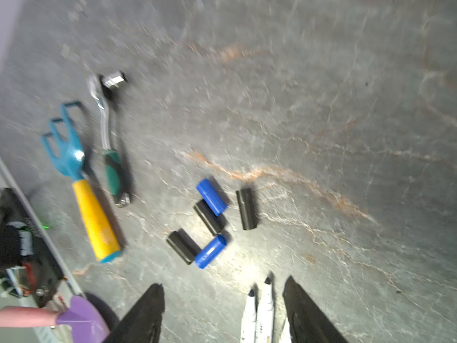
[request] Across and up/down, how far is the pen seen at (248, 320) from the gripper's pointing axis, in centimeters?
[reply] 2.3 cm right, 9.8 cm down
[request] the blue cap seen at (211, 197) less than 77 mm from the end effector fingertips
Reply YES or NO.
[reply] NO
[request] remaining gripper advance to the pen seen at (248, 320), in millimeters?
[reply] Approx. 47 mm
